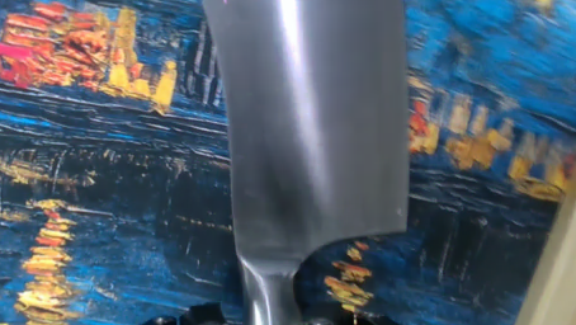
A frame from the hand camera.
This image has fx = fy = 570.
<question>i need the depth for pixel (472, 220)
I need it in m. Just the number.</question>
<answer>0.278</answer>
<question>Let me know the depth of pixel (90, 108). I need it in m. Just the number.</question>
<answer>0.238</answer>
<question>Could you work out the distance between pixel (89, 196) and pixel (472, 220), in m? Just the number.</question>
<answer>0.178</answer>
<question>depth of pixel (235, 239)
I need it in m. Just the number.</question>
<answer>0.263</answer>
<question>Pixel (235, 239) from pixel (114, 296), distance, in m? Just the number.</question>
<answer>0.061</answer>
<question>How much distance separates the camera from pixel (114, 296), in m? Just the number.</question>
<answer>0.264</answer>
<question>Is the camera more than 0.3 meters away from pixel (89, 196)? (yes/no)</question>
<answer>No</answer>
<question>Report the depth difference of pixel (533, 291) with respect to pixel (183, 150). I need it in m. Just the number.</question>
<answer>0.040</answer>
